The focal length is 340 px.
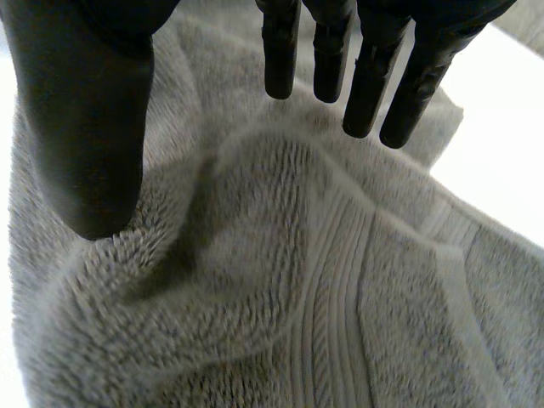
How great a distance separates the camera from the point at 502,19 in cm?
53.8

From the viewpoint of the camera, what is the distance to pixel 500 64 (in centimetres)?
45.7

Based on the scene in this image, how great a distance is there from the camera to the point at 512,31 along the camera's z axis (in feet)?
1.746

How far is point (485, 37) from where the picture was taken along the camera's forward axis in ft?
1.665

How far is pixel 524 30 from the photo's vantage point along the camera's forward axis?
519mm

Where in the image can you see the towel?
(297, 297)

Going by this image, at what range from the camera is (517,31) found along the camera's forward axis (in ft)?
1.732
